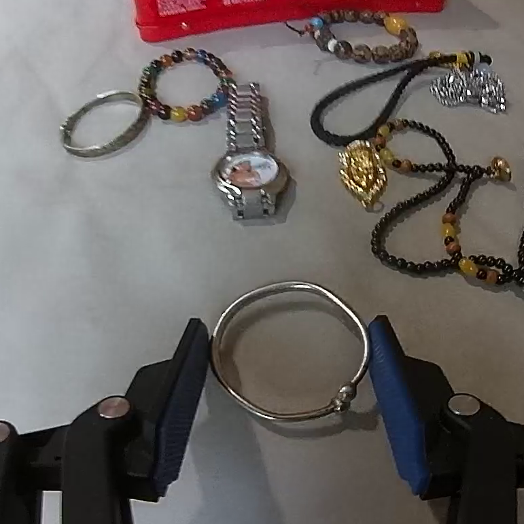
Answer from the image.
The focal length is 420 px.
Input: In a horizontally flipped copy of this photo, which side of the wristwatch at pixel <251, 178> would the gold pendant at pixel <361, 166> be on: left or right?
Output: left
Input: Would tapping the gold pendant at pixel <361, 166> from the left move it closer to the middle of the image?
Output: no
